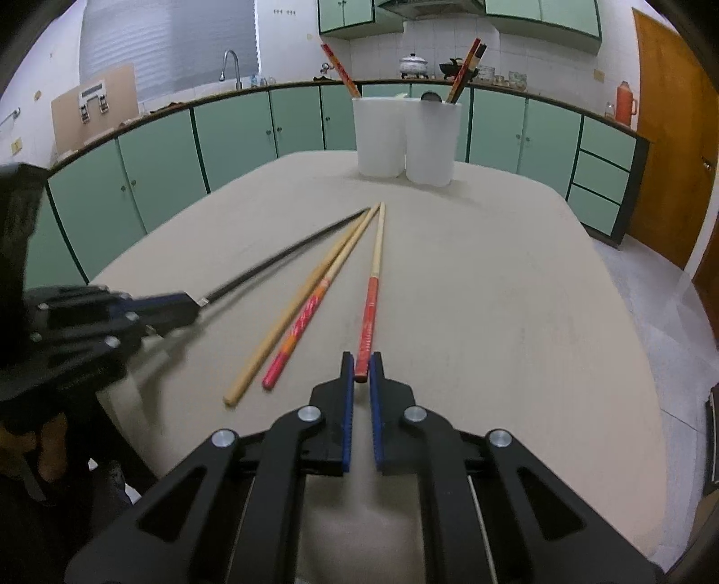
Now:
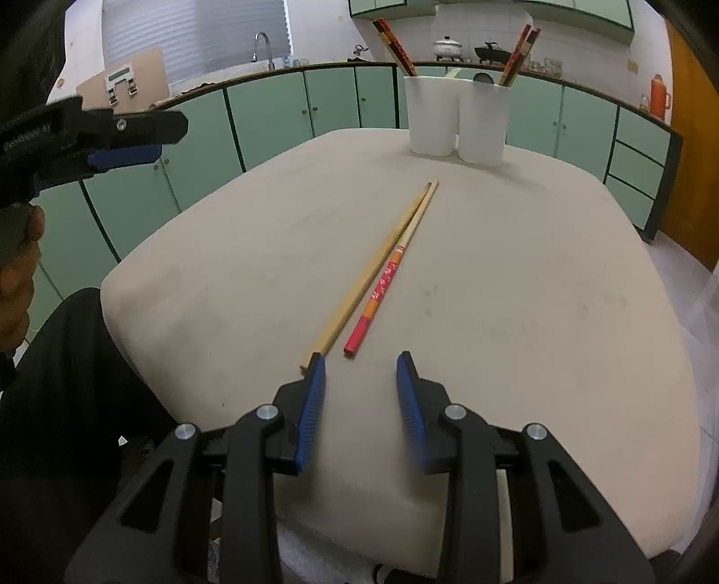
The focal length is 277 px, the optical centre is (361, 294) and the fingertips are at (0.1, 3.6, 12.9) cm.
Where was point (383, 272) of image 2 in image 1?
[305, 306]
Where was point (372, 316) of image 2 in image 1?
[291, 351]
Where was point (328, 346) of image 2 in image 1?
[249, 381]
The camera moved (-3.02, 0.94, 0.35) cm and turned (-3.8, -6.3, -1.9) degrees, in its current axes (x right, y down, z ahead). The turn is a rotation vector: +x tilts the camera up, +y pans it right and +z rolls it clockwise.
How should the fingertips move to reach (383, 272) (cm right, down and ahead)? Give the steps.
In image 1: (305, 306)
Lens distortion: small
Without the rotation = (305, 306) rotated by (3.8, 6.3, 1.9) degrees = (336, 286)
Shift in x = 336 − 383 = -47 px
Pixels from centre = 336 − 361 = -25 px
Depth = (focal length × move right − pixels from centre × move ahead) ÷ shift = (277 × (-3.02) − (-25) × 0.35) ÷ (-47) = (-836.54 − (-8.75)) ÷ (-47) = -827.79 ÷ (-47) = 17.6 cm
Right of the camera = (x − centre x) × depth ÷ focal length = (383 − 361) × 17.6 ÷ 277 = 1.4 cm
Down from the camera = (y − centre y) × depth ÷ focal length = (272 − 294) × 17.6 ÷ 277 = -1.4 cm
From the fingertips = (right, down, depth) − fingertips = (1.4, -1.4, 17.6) − (0.1, 3.6, 12.9) = (1.3, -5.0, 4.7) cm
Would closing now pinch that exact spot? no
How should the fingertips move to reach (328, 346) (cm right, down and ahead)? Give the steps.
In image 1: (249, 381)
Lens distortion: too large to triangulate
Estimated depth ≈ 14.0 cm
Right of the camera = (x − centre x) × depth ÷ focal length = (328 − 361) × 14.0 ÷ 277 = -1.7 cm
Down from the camera = (y − centre y) × depth ÷ focal length = (346 − 294) × 14.0 ÷ 277 = 2.6 cm
From the fingertips = (right, down, depth) − fingertips = (-1.7, 2.6, 14.0) − (0.1, 3.6, 12.9) = (-1.8, -1.0, 1.1) cm
Would closing now pinch that exact spot? maybe
